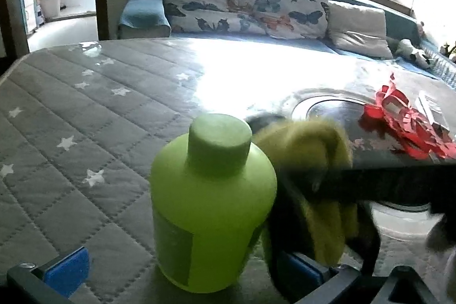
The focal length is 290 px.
[INFO] the lime-green capped bottle width estimate: 0.062 m.
[INFO] camera-to-grey star-quilted table cover distance: 0.292 m.
[INFO] the lime-green capped bottle camera range: 0.131 m.
